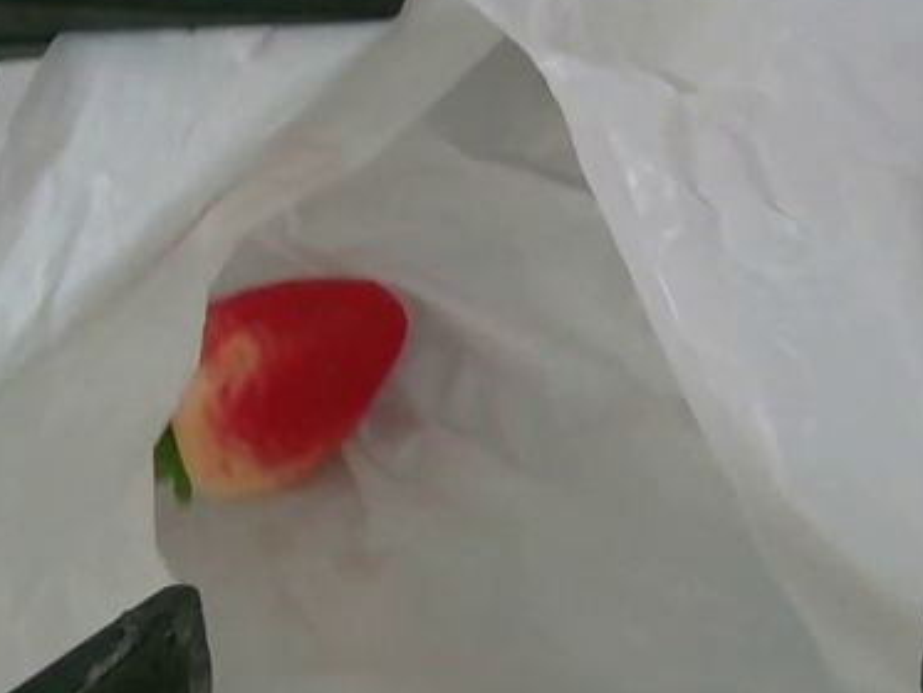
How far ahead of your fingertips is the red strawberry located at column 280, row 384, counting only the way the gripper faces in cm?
16
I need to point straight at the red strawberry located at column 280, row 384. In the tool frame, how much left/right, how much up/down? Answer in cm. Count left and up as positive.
(+8, -7)
